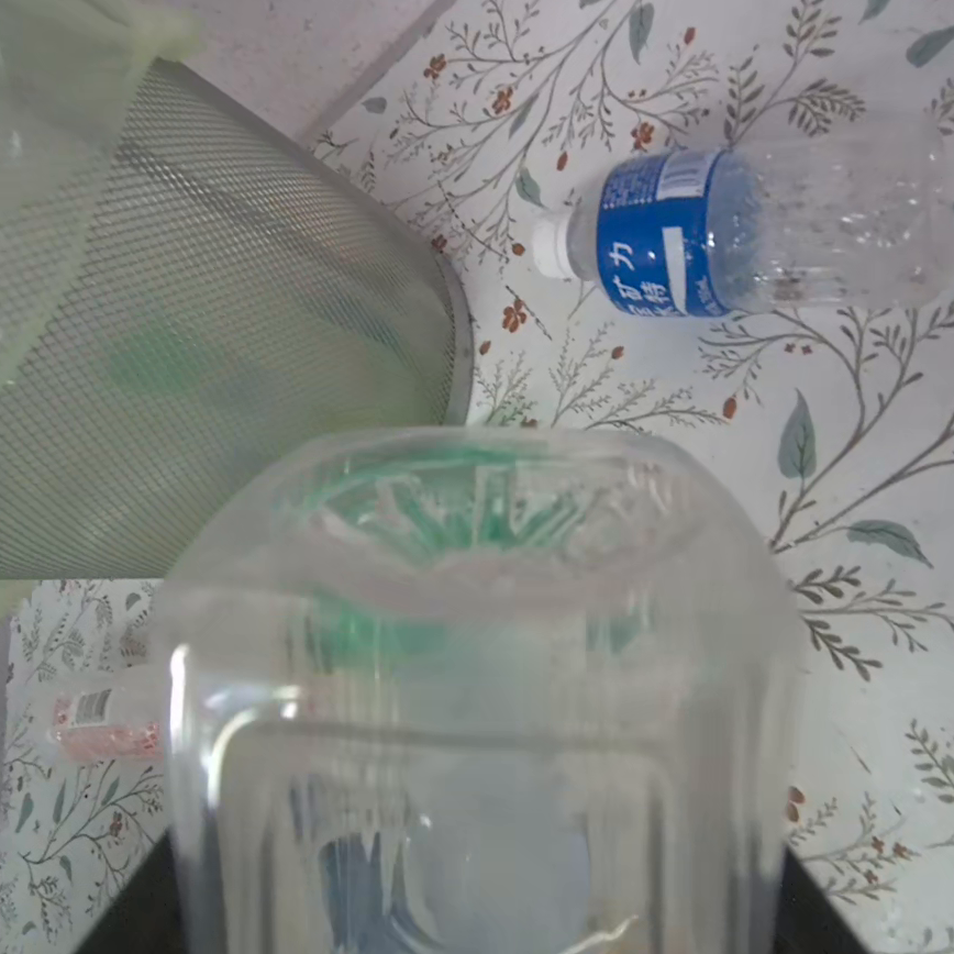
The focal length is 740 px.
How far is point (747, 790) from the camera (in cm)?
26.7
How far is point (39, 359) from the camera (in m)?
0.238
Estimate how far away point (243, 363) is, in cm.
30.4
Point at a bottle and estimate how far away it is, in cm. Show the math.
Position in the image: (769, 223)
Edge pixels: (535, 230), (944, 209)
Span in the image = sqrt((944 - 535)**2 + (230 - 209)**2) = 410 px
Actual span ~ 16.3 cm
Depth = focal length * actual span / span in the image = 740 * 16.3 / 410 = 29.4 cm
